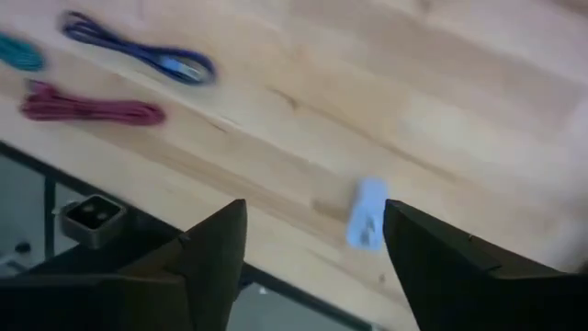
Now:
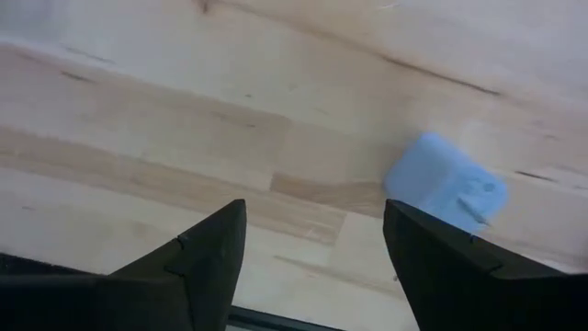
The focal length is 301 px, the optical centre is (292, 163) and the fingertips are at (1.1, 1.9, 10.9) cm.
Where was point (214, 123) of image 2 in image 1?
[285, 164]
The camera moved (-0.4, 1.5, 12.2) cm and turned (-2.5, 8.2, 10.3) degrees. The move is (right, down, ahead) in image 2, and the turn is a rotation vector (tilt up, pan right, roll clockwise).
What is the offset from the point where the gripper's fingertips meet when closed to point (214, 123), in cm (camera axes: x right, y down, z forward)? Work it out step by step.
Match in image 1: (285, 164)
Lens distortion: small
Without the rotation = (285, 164) rotated by (2.5, -8.2, -10.3) degrees = (241, 156)
Shift in y = 156 - 123 = 33 px
Pixels from centre = 156 - 163 = -7 px
Depth = (focal length * move down - pixels from centre * move ahead) / shift = (301 * 1.5 - (-7) * 12.2) / 33 = (451.5 - (-85.4)) / 33 = 536.9 / 33 = 16.3 cm
Right of the camera = (x - centre x) * depth / focal length = (214 - 292) * 16.3 / 301 = -4.2 cm
Down from the camera = (y - centre y) * depth / focal length = (123 - 163) * 16.3 / 301 = -2.2 cm
Offset = (right, down, depth) - fingertips = (-4.2, -2.2, 16.3) - (1.1, 1.9, 10.9) = (-5.3, -4.1, 5.4) cm
Would closing now pinch that exact spot? no
